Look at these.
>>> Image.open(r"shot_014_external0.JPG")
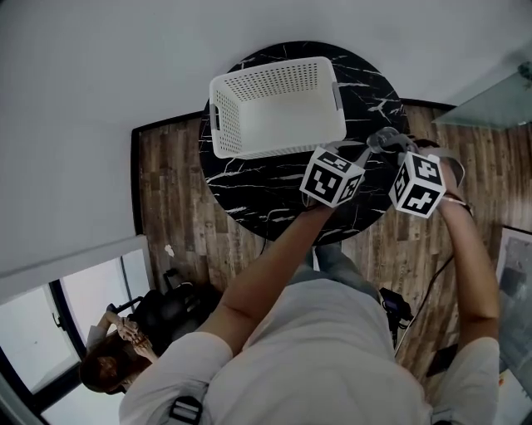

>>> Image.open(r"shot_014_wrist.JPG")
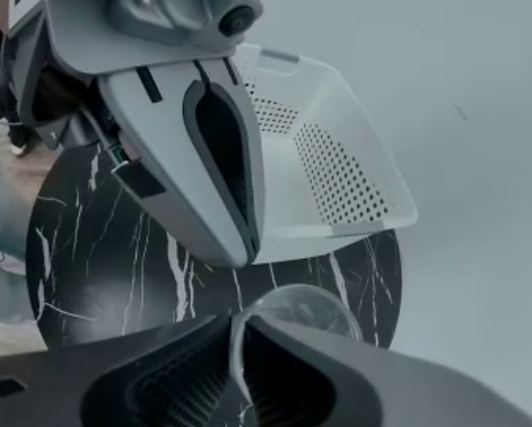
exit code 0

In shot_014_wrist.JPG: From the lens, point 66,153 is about 37 cm away.
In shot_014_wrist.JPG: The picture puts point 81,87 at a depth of 9 cm.
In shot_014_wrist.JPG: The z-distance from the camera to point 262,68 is 41 cm.
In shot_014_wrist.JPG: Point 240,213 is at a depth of 12 cm.
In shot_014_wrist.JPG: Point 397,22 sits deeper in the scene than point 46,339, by 30 cm.
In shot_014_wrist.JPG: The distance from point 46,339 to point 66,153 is 34 cm.
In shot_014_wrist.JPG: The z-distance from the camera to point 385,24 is 58 cm.
